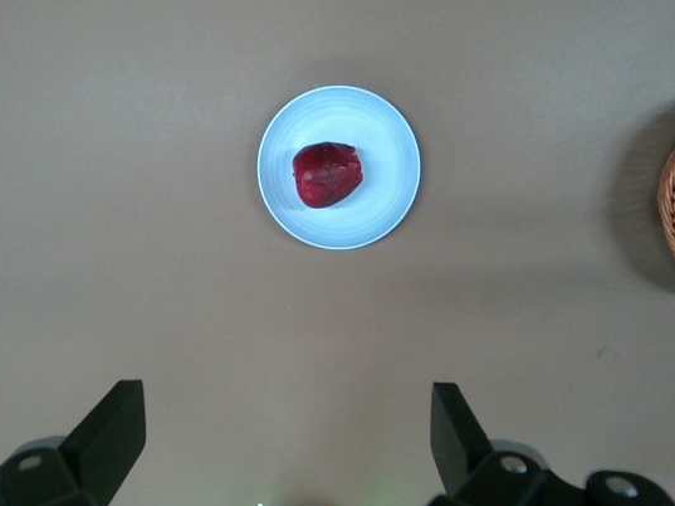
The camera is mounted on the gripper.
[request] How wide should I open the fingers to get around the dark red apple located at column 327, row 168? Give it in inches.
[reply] 3.0
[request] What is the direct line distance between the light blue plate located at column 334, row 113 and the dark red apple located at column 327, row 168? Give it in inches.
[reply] 3.6
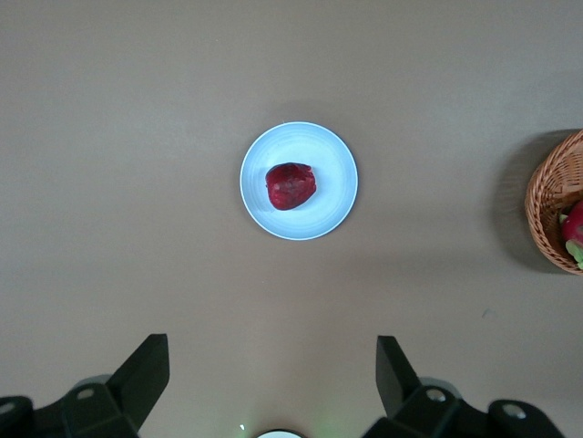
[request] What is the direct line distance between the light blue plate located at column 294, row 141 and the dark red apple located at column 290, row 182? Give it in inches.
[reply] 3.7
